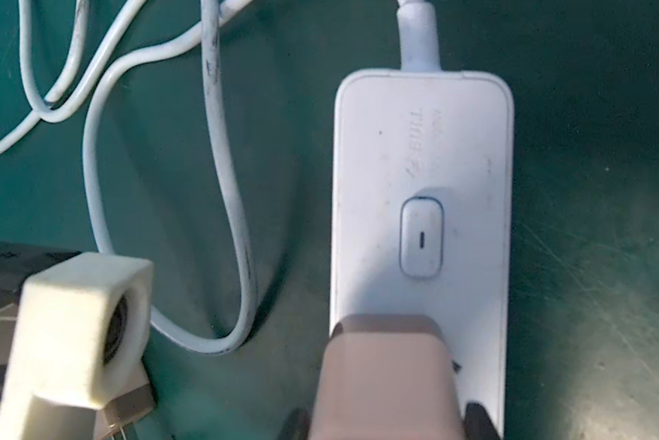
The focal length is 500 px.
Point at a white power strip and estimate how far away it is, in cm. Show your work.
Location: (423, 126)
Edge pixels: (332, 246), (508, 252)
Apparent size = √((508 - 332)² + (252 - 246)²) = 176 px
True size ≈ 3.8 cm
Depth = focal length · true size / apparent size = 500 · 3.8 / 176 = 10.8 cm
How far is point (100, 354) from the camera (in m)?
0.104
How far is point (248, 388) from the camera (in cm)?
24.0
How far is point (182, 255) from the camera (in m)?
0.263
